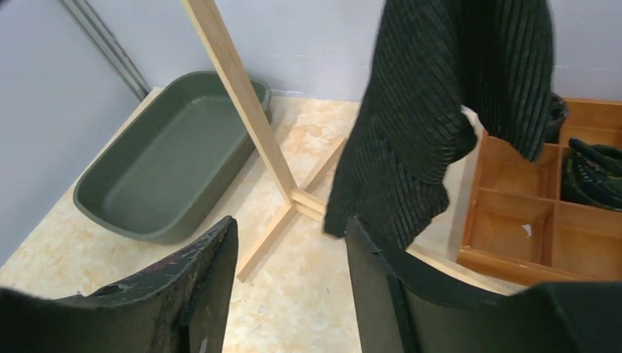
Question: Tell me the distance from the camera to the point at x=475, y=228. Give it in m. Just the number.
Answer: 0.438

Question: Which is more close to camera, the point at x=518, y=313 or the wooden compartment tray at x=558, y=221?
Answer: point at x=518, y=313

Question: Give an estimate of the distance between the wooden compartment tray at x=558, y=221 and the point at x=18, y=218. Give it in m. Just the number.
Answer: 0.890

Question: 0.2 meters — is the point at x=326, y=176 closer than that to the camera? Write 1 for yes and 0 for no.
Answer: 0

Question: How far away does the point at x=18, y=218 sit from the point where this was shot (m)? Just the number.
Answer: 0.663

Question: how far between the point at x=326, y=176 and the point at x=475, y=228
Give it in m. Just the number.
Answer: 0.223

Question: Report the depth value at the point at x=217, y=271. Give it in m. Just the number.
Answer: 0.110

